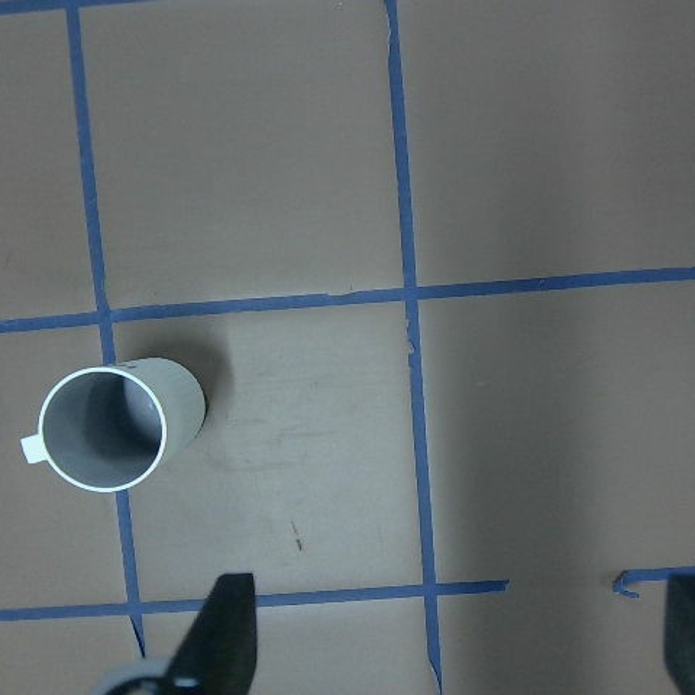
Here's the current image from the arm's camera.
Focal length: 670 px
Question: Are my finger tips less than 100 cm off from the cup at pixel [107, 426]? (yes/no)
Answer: yes

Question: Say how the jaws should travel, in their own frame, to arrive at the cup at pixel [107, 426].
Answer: 23.9 cm left; 3.8 cm down; 35.1 cm forward

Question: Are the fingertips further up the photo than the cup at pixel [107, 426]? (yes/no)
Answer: no

